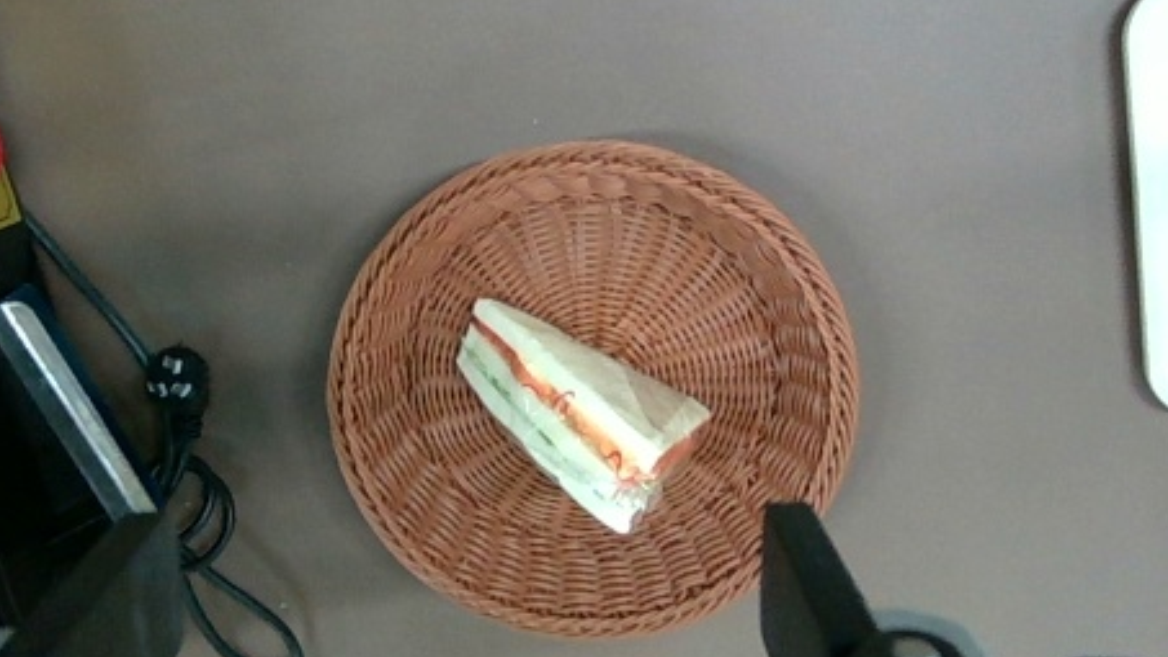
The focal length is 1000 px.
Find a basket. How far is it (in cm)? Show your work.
Location: (635, 248)
Endpoints: (416, 572), (765, 199)
Span in the image = √((765 - 416)² + (572 - 199)²) = 511 px
Physical span ≈ 29.0 cm
Distance = focal length × physical span / span in the image = 1000 × 29.0 / 511 = 56.8 cm
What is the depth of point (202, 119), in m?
0.578
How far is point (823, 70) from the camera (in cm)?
57.3
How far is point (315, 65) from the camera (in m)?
0.572
